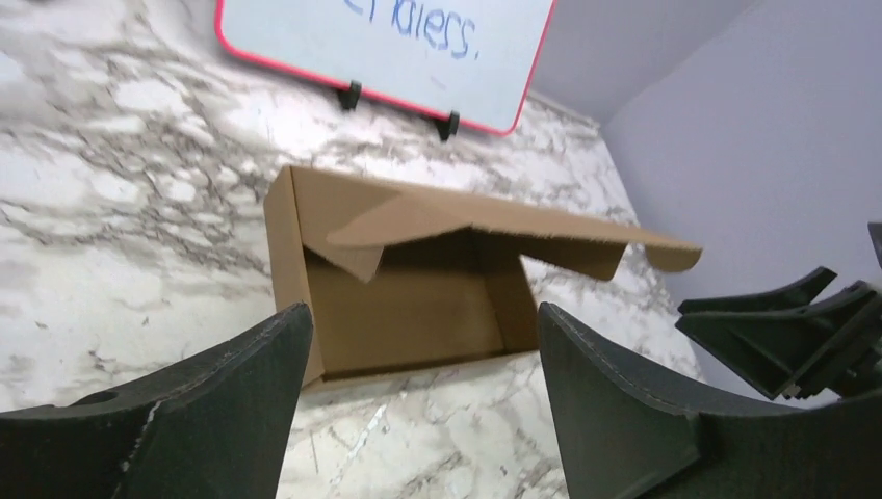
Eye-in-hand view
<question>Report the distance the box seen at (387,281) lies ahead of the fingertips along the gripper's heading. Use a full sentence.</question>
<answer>For the fingertips to be even with the box seen at (387,281), the arm must advance 19.6 centimetres.</answer>
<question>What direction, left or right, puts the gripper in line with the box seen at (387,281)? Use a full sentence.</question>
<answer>To center on the box seen at (387,281), the arm must translate left.</answer>
